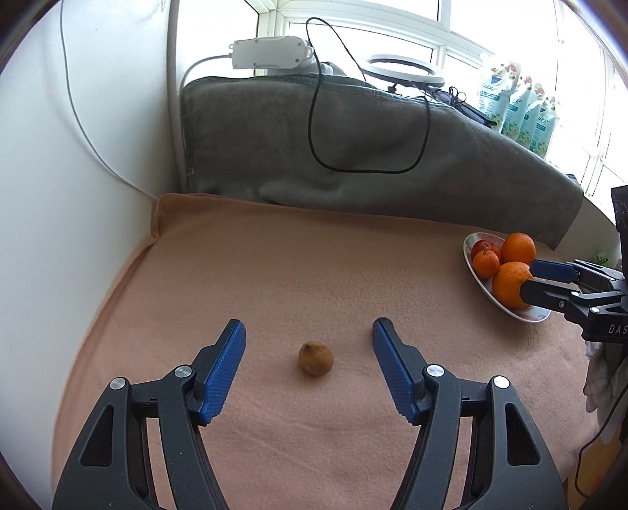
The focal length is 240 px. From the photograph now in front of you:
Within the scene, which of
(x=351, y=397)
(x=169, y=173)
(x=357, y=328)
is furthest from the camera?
(x=169, y=173)

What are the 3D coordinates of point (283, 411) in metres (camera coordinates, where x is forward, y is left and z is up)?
(0.156, 0.020, -0.114)

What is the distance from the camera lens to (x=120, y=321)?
0.187 metres

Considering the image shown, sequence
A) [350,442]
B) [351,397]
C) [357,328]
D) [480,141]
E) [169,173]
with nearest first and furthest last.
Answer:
1. [350,442]
2. [351,397]
3. [357,328]
4. [480,141]
5. [169,173]

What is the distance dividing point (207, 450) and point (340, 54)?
837 millimetres

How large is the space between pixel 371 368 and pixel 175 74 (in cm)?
43.4

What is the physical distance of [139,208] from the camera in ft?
0.811

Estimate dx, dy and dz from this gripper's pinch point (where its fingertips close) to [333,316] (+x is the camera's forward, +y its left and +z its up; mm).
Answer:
(97, -23, -19)

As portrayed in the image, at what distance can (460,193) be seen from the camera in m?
0.298

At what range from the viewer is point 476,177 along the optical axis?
0.919 ft

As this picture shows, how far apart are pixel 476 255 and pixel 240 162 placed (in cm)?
34.2

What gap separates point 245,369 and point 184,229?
21.6cm

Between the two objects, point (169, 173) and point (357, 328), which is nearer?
point (357, 328)

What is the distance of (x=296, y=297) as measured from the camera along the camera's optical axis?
24.1 centimetres

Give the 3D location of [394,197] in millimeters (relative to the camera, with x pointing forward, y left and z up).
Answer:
(310, -117, 87)

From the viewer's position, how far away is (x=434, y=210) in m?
0.322

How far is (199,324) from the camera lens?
204 mm

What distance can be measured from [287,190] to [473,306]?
29.6cm

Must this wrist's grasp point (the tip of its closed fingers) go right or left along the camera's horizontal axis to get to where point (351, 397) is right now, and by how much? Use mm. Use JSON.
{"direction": "right", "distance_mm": 33}

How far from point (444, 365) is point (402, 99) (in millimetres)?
320

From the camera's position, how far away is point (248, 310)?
223 mm

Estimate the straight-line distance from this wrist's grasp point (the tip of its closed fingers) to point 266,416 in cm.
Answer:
9.1

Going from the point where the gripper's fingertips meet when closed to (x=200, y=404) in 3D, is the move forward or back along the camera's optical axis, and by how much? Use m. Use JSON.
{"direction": "back", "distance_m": 0.069}

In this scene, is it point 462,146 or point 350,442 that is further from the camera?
point 462,146

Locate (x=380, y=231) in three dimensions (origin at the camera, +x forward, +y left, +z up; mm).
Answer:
(333, -101, 42)

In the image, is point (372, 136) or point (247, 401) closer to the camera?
point (247, 401)

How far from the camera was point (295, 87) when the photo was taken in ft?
0.799
